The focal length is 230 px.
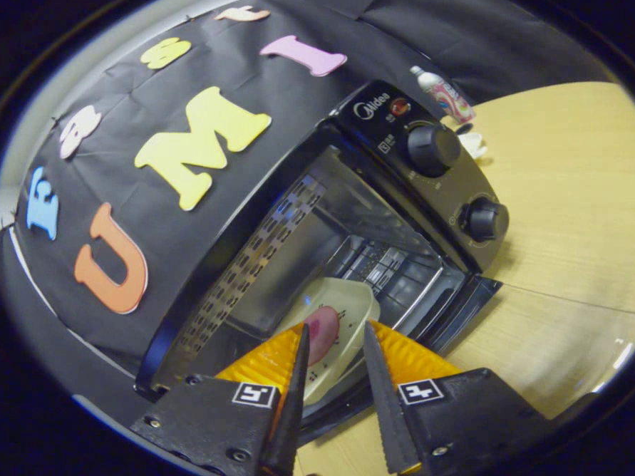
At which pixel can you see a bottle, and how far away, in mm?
(442,94), 353 mm

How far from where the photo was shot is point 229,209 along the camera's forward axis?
0.541 metres

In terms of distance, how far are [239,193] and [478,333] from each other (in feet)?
1.848

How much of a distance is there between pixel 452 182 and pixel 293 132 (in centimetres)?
51.9

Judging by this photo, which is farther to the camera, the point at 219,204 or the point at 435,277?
the point at 219,204

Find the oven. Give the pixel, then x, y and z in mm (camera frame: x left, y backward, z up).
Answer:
(371, 117), at (-30, -111, 78)

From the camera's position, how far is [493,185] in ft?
0.771

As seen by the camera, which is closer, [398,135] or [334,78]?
[398,135]

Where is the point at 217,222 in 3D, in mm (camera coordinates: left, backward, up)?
(253, -537, 43)

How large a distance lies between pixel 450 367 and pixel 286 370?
7.2 centimetres

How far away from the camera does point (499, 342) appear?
11.6 cm

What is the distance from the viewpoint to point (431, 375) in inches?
2.73

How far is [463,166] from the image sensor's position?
5.14 inches

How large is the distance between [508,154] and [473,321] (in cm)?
28.8

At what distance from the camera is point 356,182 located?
0.475 ft

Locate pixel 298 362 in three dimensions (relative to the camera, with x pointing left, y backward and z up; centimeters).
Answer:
(0.9, -9.1, -6.5)

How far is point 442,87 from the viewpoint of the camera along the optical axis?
0.341m

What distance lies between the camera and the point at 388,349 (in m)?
0.099

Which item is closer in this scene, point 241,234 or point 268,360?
point 268,360

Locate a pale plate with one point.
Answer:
[339, 309]
